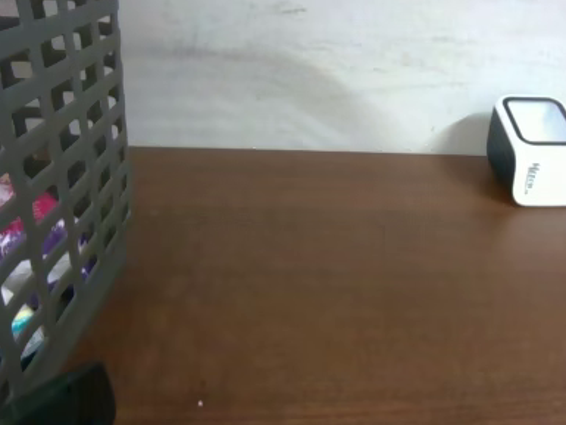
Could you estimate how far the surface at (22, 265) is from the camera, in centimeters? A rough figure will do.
The camera is 28 centimeters from the surface at (22, 265).
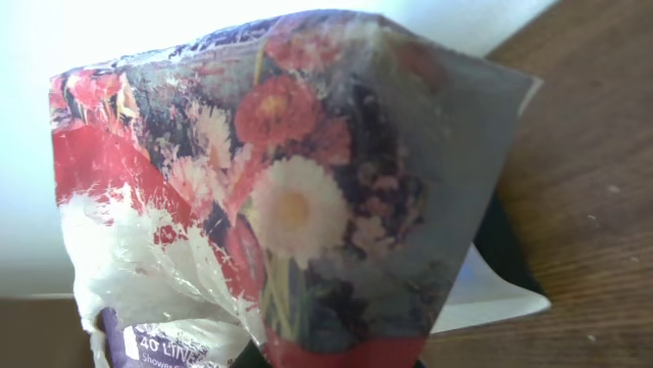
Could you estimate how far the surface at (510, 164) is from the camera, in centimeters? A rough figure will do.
The camera is 17 centimeters from the surface at (510, 164).
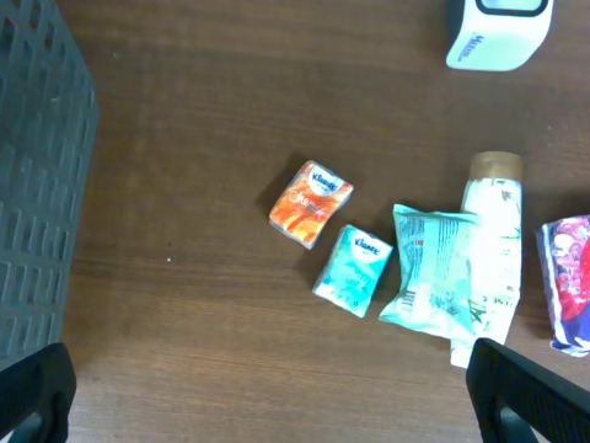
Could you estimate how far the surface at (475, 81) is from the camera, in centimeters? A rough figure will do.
The camera is 47 centimeters from the surface at (475, 81).
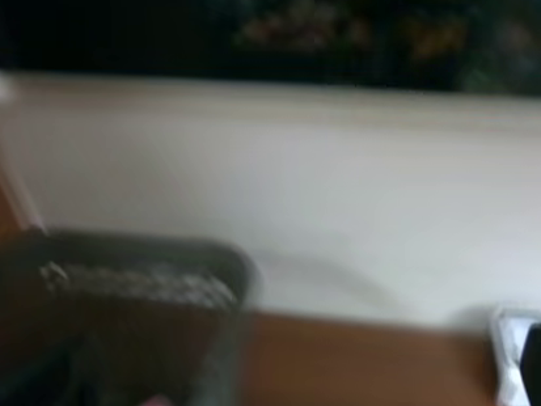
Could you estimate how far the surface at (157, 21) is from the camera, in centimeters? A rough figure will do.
The camera is 57 centimeters from the surface at (157, 21).
